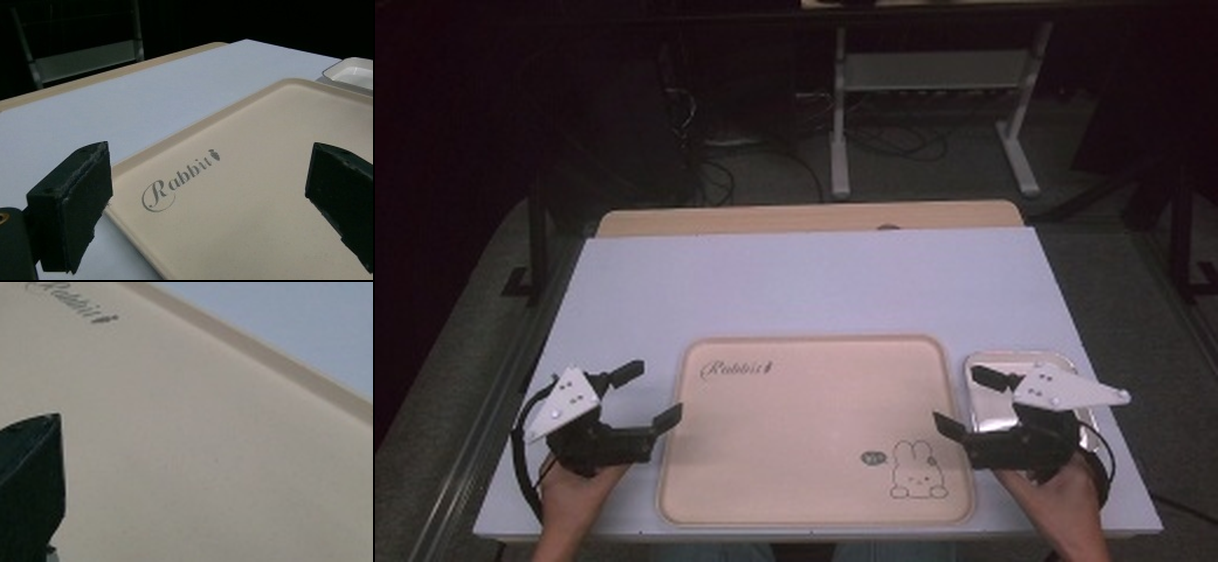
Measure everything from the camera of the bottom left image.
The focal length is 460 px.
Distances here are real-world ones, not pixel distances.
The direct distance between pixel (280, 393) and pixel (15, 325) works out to 0.202 metres.
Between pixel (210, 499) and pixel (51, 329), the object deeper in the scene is pixel (51, 329).
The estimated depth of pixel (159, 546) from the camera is 0.204 metres.
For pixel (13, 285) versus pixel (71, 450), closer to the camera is pixel (71, 450).
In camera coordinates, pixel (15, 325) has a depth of 0.340 metres.
